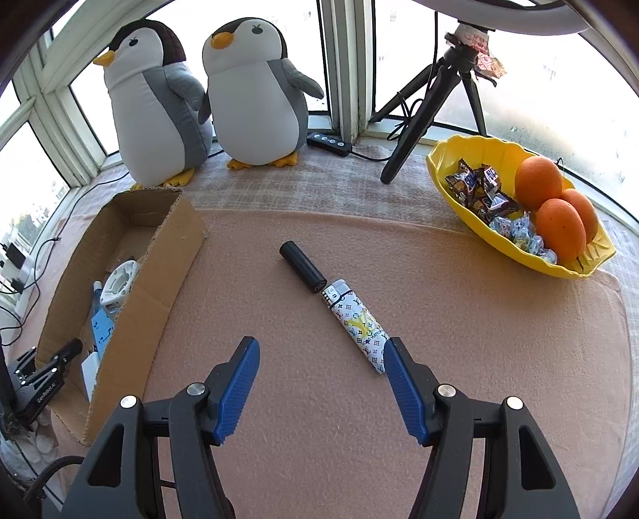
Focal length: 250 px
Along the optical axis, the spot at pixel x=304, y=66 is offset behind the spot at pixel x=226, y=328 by 6.3 cm.
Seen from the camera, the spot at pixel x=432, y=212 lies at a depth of 24.8 cm.
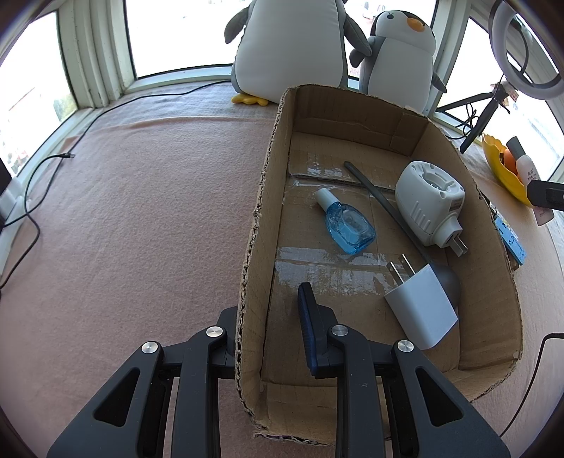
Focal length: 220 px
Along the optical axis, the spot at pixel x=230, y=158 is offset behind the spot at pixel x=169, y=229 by 4.8 cm.
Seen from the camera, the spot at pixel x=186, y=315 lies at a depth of 12.3 cm.
